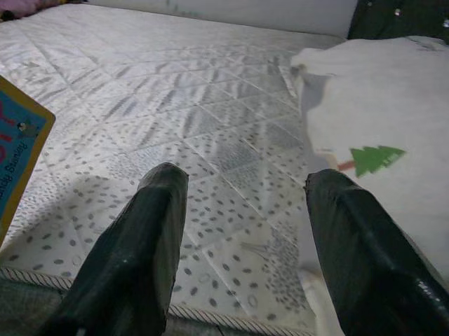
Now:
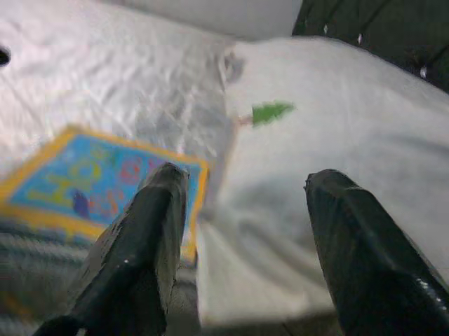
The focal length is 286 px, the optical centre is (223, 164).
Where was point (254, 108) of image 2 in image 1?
[354, 152]
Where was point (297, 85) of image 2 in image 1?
[400, 120]
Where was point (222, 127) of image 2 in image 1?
[300, 149]
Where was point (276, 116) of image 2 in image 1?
[383, 164]
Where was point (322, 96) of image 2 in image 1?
[436, 138]
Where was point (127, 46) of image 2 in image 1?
[191, 63]
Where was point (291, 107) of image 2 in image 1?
[400, 153]
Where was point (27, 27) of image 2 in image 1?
[103, 59]
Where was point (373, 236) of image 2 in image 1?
on the gripper
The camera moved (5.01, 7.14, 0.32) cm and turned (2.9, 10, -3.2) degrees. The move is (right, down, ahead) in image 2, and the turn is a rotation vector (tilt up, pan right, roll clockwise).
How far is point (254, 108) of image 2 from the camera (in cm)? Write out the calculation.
In image 1: (354, 152)
Lens distortion: small
With the camera's turn undone = (354, 152) rotated by (-2.9, -10, 3.2) degrees = (298, 172)
Shift in y = 172 - 108 = 64 px
Pixels from centre = 172 - 164 = 8 px
Depth = (focal length * move down - pixels from centre * move ahead) / shift = (286 * 7.14 - 8 * 0.32) / 64 = (2042.04 - 2.56) / 64 = 2039.48 / 64 = 31.9 cm
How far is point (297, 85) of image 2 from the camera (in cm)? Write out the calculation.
In image 1: (400, 120)
Lens distortion: small
With the camera's turn undone = (400, 120) rotated by (-2.9, -10, 3.2) degrees = (338, 146)
Shift in y = 146 - 85 = 61 px
Pixels from centre = 146 - 164 = -18 px
Depth = (focal length * move down - pixels from centre * move ahead) / shift = (286 * 7.14 - (-18) * 0.32) / 61 = (2042.04 - (-5.76)) / 61 = 2047.8 / 61 = 33.6 cm
